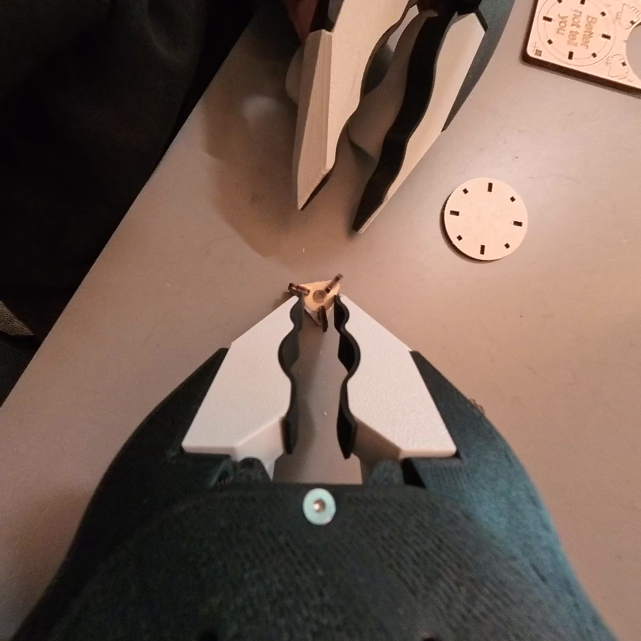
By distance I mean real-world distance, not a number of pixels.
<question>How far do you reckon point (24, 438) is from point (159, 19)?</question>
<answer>240 mm</answer>
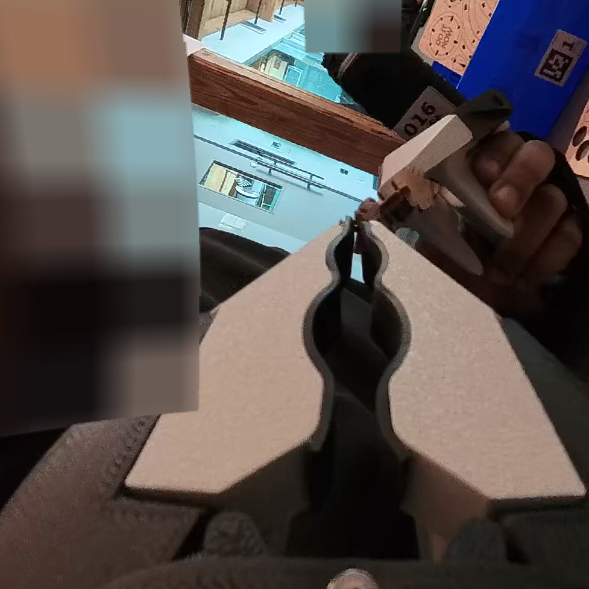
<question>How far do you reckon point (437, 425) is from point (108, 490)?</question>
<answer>46 mm</answer>
